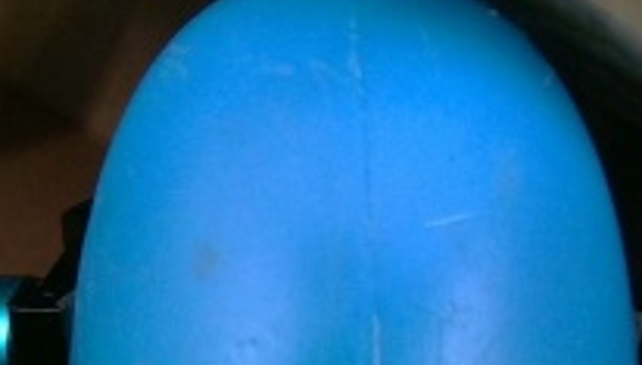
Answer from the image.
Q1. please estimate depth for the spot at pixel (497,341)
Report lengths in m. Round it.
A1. 0.06 metres

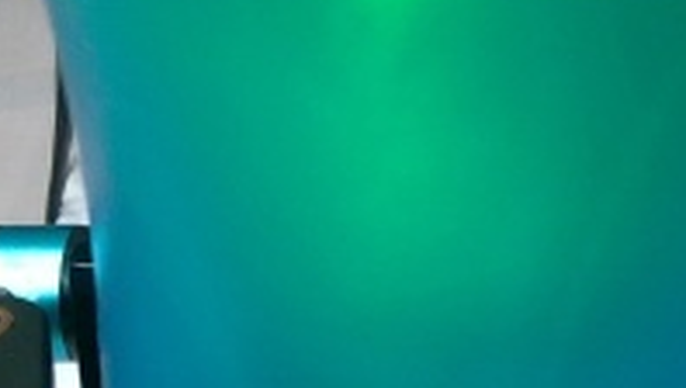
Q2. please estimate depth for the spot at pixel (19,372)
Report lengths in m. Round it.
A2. 0.07 metres

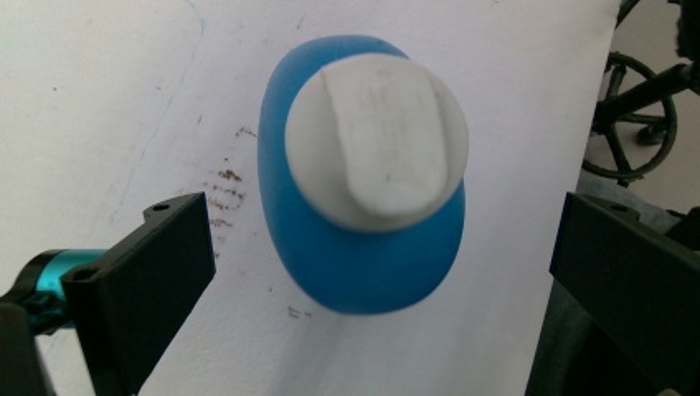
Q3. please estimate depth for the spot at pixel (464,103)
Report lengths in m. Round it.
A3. 0.27 metres

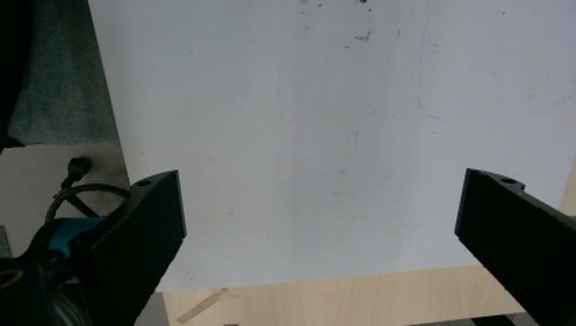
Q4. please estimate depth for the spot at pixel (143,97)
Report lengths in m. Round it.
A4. 0.28 metres

